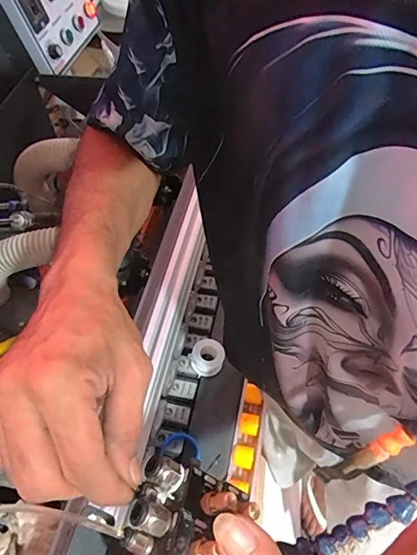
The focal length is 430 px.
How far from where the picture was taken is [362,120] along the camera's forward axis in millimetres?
203

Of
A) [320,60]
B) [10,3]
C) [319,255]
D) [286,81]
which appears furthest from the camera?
[10,3]

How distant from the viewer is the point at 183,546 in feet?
0.739

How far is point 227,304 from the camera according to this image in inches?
28.15

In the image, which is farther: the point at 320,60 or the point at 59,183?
the point at 59,183

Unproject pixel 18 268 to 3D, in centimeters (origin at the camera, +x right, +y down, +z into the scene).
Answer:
(-30.0, -1.5, 67.6)

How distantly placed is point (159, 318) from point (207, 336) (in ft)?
0.488

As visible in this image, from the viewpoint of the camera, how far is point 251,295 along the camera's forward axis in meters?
0.722

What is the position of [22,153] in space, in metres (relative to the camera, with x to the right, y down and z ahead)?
(-0.338, -0.224, 0.773)

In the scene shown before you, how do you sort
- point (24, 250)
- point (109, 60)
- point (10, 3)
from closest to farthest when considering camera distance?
point (24, 250), point (10, 3), point (109, 60)

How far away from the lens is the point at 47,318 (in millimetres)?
248

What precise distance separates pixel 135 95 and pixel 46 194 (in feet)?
1.792

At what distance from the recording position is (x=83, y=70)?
970mm

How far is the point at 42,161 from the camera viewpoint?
31.62 inches

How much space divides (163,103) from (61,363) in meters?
0.223

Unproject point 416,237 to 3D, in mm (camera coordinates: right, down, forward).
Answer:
(104, -20, 214)

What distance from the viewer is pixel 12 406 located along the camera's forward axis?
214 mm

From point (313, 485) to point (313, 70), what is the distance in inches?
47.49

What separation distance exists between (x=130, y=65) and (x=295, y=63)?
164 mm

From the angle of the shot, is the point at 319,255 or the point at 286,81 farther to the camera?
the point at 319,255

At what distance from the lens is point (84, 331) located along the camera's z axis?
237 millimetres

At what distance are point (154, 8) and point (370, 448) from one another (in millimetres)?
364

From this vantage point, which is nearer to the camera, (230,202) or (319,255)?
(319,255)
